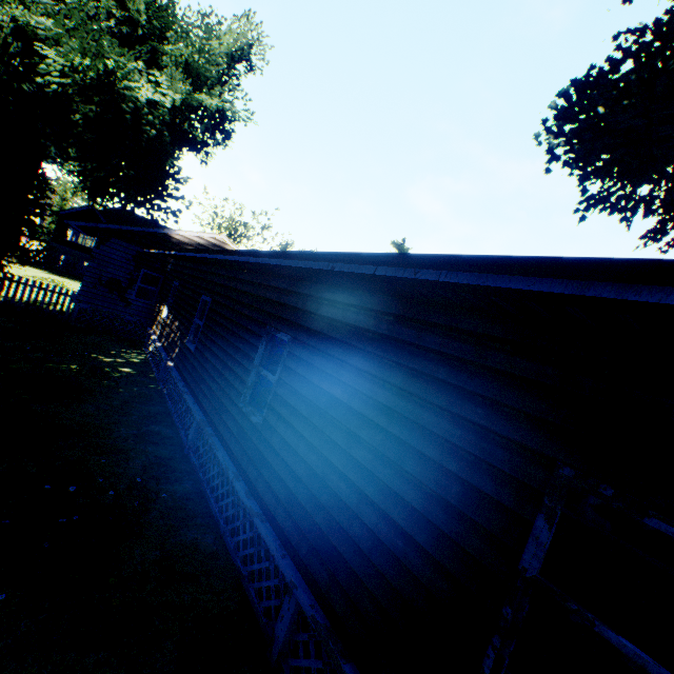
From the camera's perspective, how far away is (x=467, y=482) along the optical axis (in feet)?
8.95

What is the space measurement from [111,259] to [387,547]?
18049mm

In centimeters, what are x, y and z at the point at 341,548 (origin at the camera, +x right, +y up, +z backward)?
(5, -222, -355)

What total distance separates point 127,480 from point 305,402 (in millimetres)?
4129

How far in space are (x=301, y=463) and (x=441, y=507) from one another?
2108 millimetres

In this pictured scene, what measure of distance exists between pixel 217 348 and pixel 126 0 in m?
32.6

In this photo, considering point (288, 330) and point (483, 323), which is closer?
point (483, 323)

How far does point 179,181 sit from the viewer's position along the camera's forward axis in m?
29.2

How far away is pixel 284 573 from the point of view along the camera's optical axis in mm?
3969

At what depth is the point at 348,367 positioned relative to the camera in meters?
4.23

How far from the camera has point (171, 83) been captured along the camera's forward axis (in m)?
25.1

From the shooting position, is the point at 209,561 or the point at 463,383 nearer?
the point at 463,383

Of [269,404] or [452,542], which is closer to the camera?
[452,542]

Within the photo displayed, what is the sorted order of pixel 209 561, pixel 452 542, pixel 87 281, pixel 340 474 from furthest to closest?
pixel 87 281 > pixel 209 561 > pixel 340 474 > pixel 452 542

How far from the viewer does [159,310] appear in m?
15.3

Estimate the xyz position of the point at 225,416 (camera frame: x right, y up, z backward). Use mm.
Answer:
(-2203, -1577, -6684)

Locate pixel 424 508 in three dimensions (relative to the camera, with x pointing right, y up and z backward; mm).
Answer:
(770, -1499, -2951)

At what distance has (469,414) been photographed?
9.39 feet

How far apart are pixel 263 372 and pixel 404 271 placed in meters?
4.27

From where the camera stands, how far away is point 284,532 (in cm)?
434

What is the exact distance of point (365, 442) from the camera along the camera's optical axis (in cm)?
367

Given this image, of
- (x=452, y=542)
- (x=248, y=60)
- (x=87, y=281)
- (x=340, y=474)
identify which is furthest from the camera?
(x=248, y=60)

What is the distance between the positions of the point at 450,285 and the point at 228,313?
23.1ft
